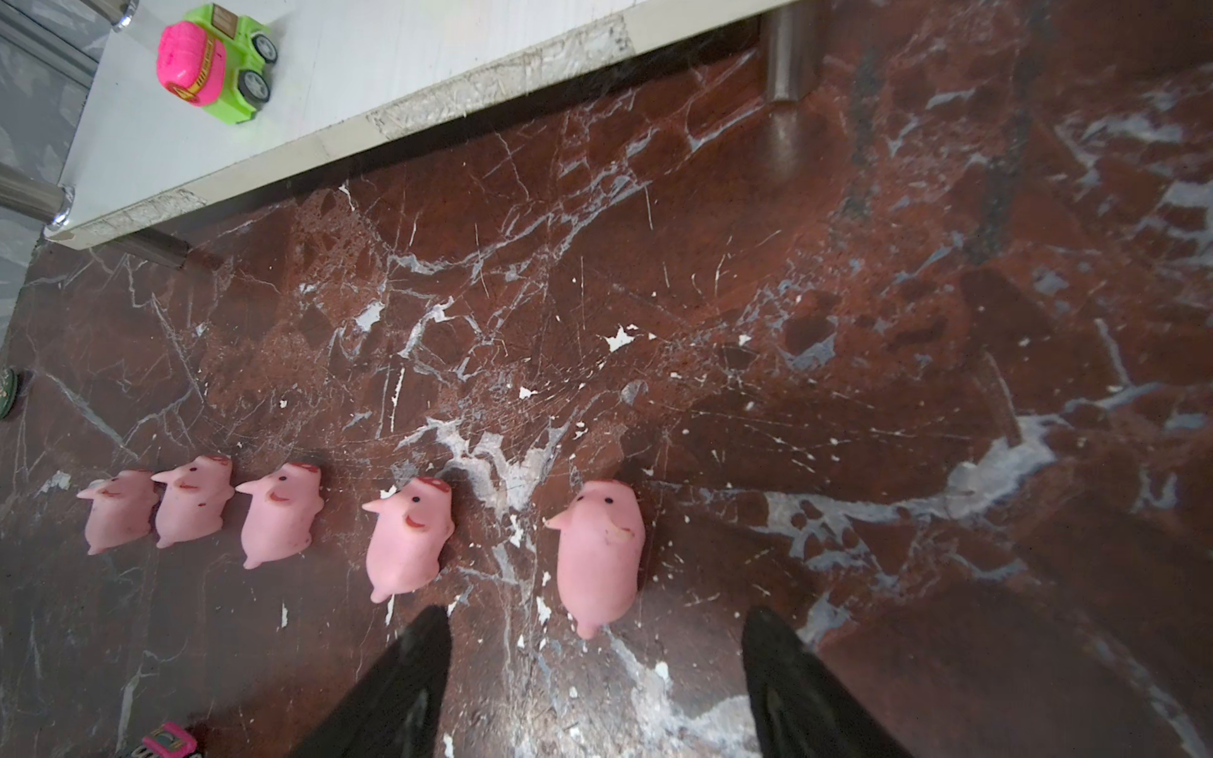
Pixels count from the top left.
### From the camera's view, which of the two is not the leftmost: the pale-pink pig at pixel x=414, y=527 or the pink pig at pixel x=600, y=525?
the pink pig

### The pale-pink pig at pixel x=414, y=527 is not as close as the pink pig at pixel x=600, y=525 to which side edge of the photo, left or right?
right

